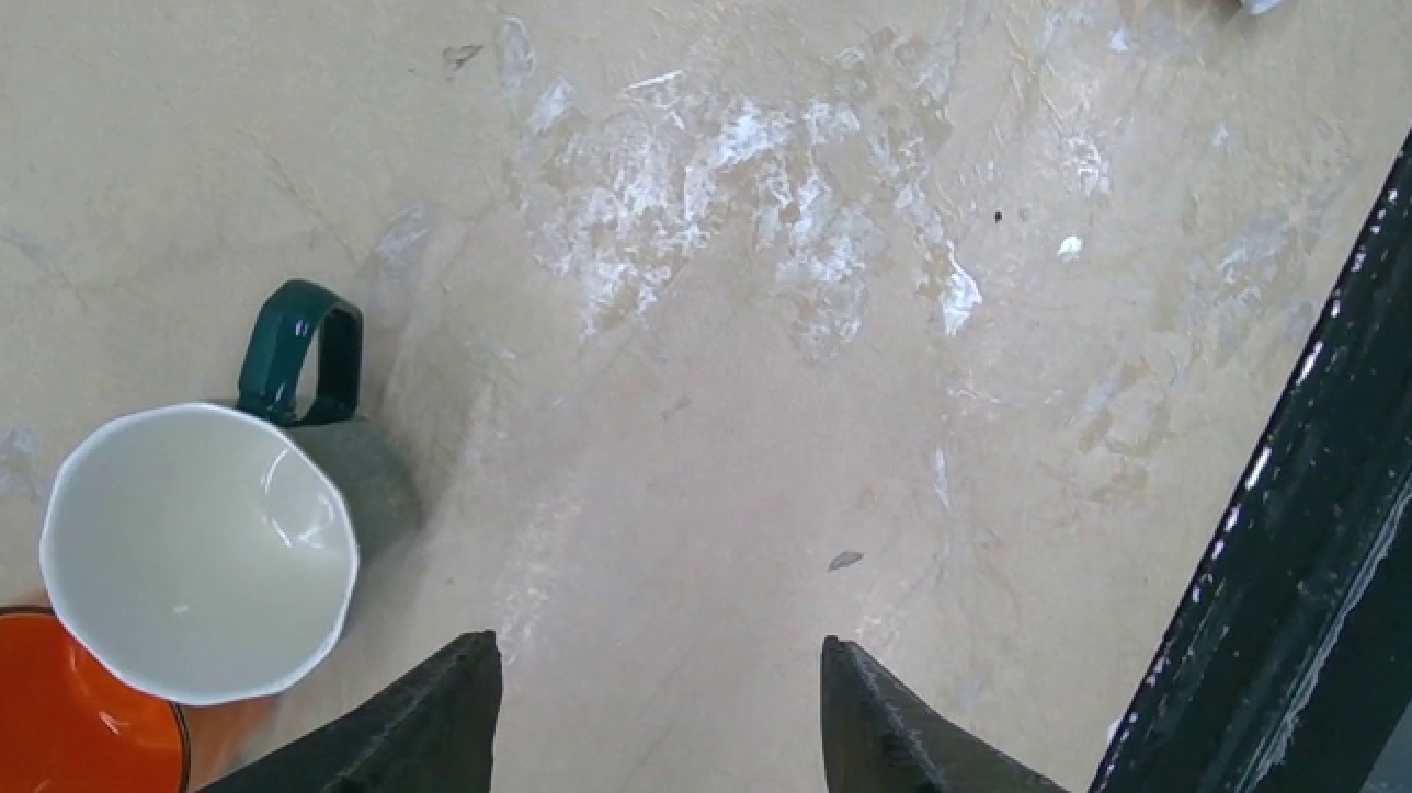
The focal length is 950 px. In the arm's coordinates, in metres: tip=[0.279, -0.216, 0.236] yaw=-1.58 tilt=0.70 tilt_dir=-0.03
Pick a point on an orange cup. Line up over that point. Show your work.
Orange cup: at (40, 752)
Where the gripper would land: (672, 484)
Error right in the image ~ -0.220 m
Error up in the image ~ -0.090 m
Image right, in the arm's axes = (cos(yaw), sin(yaw)) = (cos(-1.58), sin(-1.58)) = (-0.009, -1.000)
Image up, in the arm's axes = (-sin(yaw), cos(yaw)) = (1.000, -0.009)
Move = error right * image right + error up * image up = -0.220 * (-0.009, -1.000) + (-0.090) * (1.000, -0.009) = (-0.088, 0.221) m
Goal = tip + move = (0.279, -0.216) + (-0.088, 0.221) = (0.191, 0.005) m
Distance to move = sqrt((-0.088)**2 + 0.221**2) = 0.238 m
Lined up before the move (within 0.02 m)? 0.238 >= 0.02, so no
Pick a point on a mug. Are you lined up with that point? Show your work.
Mug: at (226, 504)
Where the gripper would land: (672, 484)
Error right in the image ~ -0.142 m
Error up in the image ~ 0.001 m
Image right, in the arm's axes = (cos(yaw), sin(yaw)) = (cos(-1.58), sin(-1.58)) = (-0.009, -1.000)
Image up, in the arm's axes = (-sin(yaw), cos(yaw)) = (1.000, -0.009)
Move = error right * image right + error up * image up = -0.142 * (-0.009, -1.000) + 0.001 * (1.000, -0.009) = (0.002, 0.142) m
Goal = tip + move = (0.279, -0.216) + (0.002, 0.142) = (0.281, -0.074) m
Distance to move = sqrt(0.002**2 + 0.142**2) = 0.142 m
Lined up (within 0.02 m)? 0.142 >= 0.02, so no
